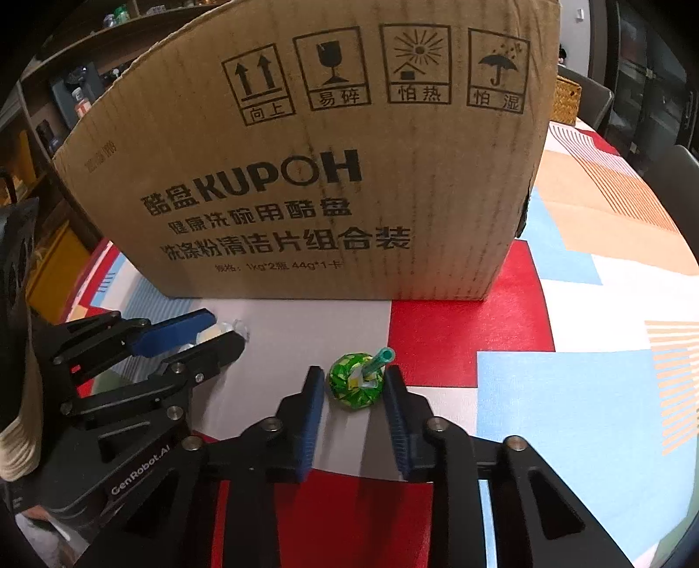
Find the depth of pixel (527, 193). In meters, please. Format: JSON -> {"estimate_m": 0.075}
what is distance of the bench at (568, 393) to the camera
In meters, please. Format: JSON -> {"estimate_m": 0.104}
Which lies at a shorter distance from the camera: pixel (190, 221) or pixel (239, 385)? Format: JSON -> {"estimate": "pixel (190, 221)"}
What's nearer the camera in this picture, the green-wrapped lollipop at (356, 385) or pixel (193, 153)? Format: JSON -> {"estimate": "pixel (193, 153)"}
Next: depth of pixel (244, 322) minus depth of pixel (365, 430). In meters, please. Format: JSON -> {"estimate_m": 0.043}
